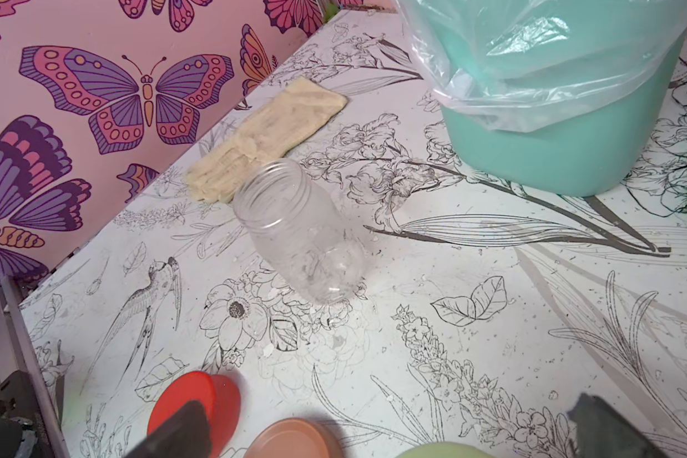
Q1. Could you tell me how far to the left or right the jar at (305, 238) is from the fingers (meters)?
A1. Left by 0.070 m.

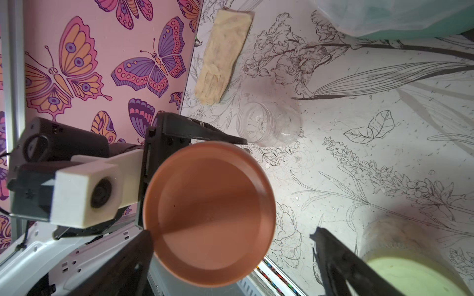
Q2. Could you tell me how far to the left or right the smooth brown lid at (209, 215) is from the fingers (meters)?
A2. Left by 0.014 m.

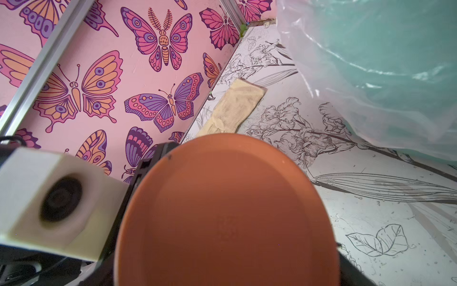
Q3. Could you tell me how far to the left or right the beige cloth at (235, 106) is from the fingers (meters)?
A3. Right by 0.029 m.

